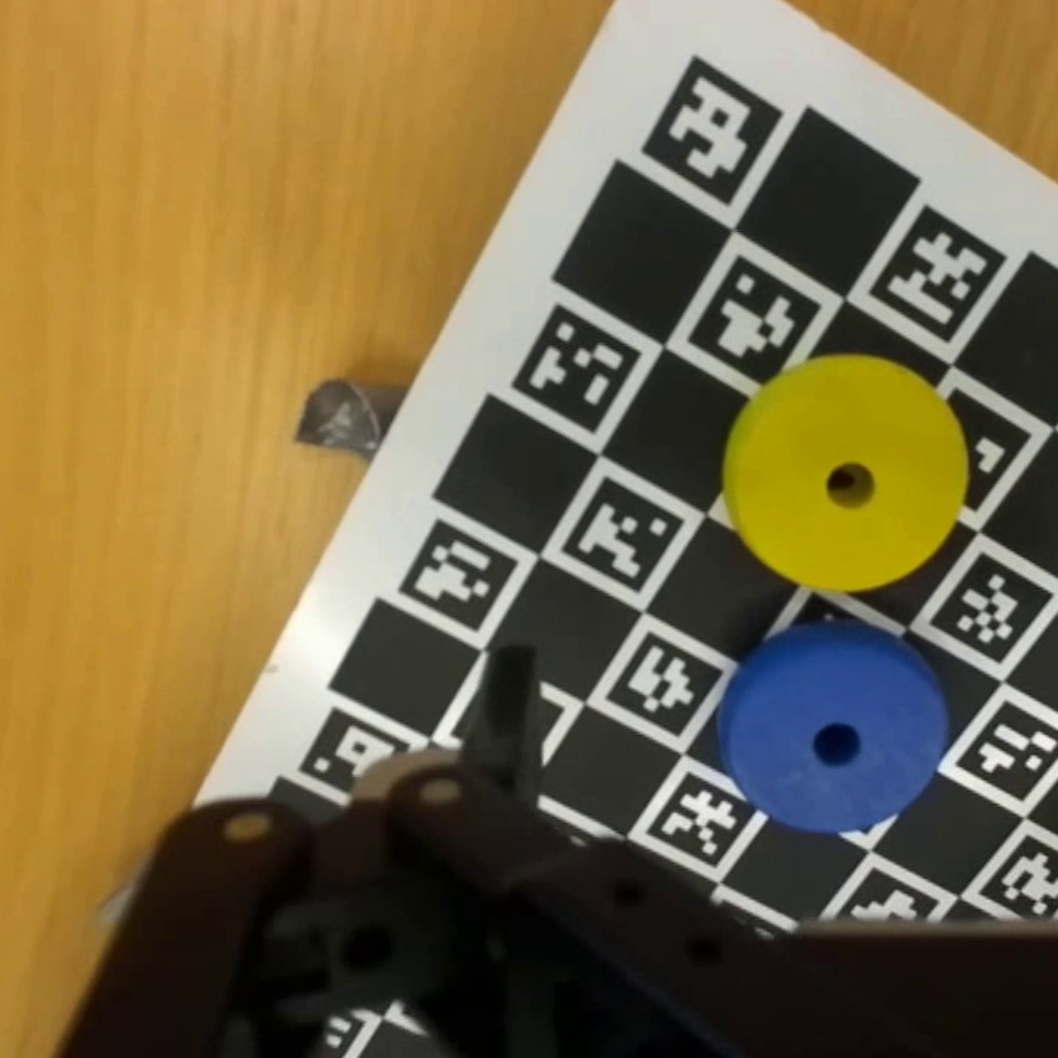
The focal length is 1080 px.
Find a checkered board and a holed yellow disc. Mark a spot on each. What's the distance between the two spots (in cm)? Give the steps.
Checkered board: pixel (766, 218), depth ≈ 16.0 cm
Holed yellow disc: pixel (844, 453), depth ≈ 16.2 cm
Offset in the image plane ≈ 3.7 cm
Depth offset = 16.2 - 16.0 = 0.2 cm
Straight-line distance = sqrt(offset in the image plane^2 + depth offset^2) = sqrt(3.7^2 + 0.2^2) = 3.7 cm
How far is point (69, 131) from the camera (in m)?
0.180
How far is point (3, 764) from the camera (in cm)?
21.9
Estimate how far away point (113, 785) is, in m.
0.220
